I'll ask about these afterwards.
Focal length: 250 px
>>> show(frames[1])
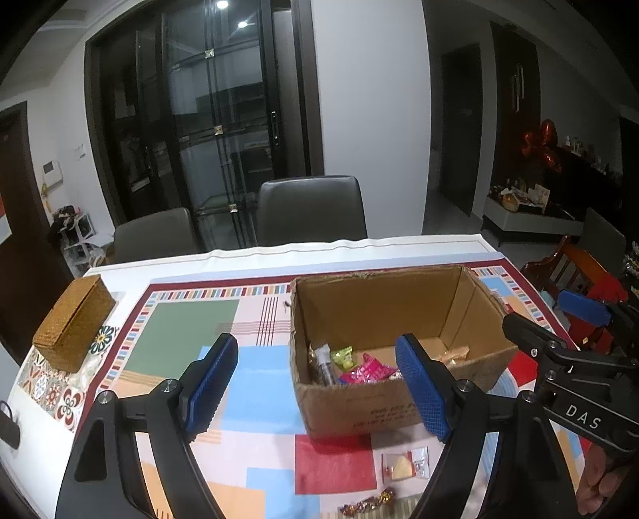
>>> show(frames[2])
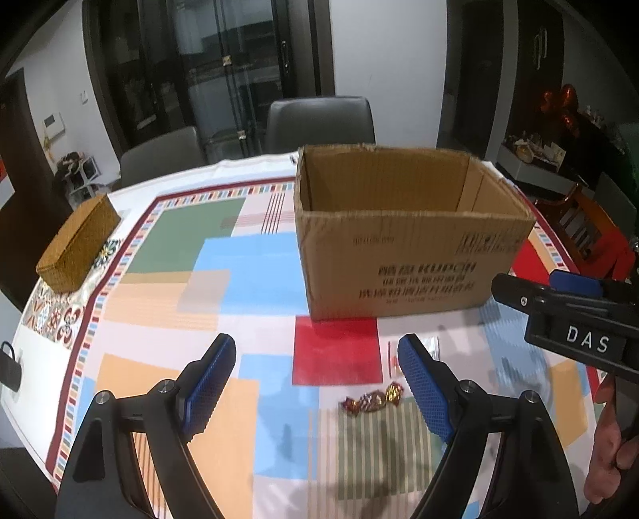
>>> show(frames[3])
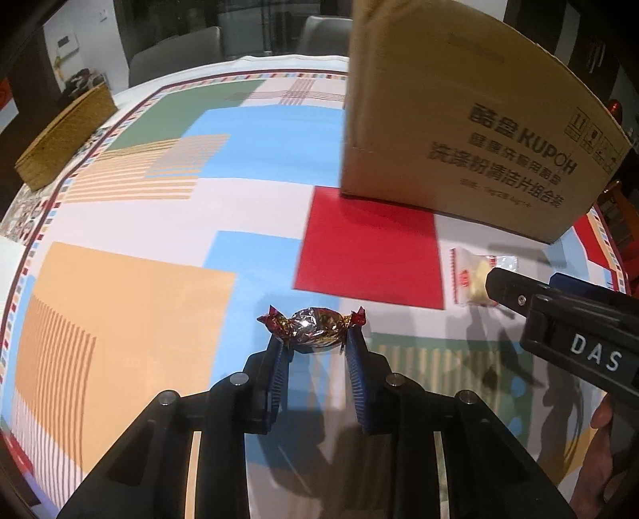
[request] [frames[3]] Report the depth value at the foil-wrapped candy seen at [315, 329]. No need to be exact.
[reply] approximately 4 inches
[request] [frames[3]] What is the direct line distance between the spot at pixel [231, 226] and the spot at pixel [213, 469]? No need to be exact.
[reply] approximately 6 inches
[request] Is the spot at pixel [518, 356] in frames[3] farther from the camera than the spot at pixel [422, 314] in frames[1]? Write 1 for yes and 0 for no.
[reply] 0
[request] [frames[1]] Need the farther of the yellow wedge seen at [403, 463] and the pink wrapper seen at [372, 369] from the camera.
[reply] the pink wrapper
